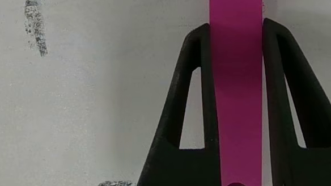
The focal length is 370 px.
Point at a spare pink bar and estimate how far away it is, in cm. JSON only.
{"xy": [235, 12], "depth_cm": 12.3}
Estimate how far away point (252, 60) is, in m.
0.125
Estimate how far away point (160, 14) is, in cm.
13.2
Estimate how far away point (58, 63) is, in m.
0.134
